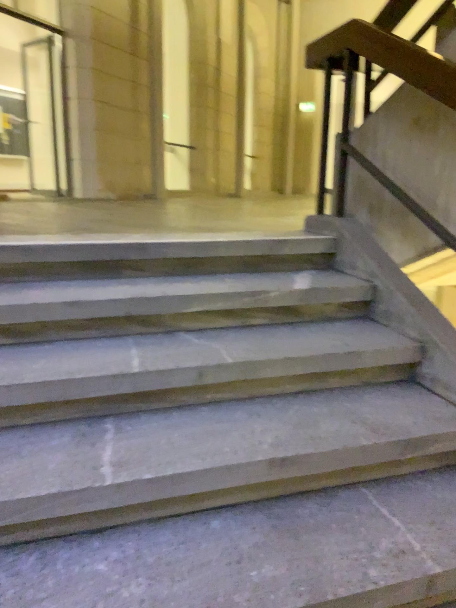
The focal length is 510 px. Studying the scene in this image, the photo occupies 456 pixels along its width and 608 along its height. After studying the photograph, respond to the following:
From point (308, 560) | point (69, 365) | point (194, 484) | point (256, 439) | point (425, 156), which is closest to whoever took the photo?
point (308, 560)

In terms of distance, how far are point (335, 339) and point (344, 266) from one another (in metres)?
0.52

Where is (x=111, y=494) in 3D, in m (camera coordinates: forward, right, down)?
(1.23, -0.28, 0.47)

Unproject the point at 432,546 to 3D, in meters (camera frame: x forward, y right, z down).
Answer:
(1.24, 0.50, 0.60)

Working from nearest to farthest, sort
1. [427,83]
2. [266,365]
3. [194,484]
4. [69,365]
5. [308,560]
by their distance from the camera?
[308,560], [194,484], [69,365], [266,365], [427,83]

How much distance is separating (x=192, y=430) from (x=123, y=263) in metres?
0.90

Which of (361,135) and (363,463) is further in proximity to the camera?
(361,135)

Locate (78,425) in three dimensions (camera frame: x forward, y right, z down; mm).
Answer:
(1473, -430, 370)

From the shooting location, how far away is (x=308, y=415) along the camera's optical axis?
157cm

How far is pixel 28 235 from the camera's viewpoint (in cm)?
213

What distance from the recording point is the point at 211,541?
1.24 metres

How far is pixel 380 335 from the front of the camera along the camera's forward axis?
6.23 feet

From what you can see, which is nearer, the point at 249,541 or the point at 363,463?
the point at 249,541

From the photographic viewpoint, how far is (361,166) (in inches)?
87.3

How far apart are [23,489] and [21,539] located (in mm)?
135

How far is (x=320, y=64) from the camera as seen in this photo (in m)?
2.43

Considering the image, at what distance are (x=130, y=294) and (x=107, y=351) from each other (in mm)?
233

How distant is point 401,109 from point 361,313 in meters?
0.89

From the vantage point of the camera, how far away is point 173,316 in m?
1.89

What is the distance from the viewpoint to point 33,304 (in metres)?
1.72

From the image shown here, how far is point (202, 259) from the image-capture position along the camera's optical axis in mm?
2191

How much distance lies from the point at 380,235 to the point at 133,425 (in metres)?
1.52
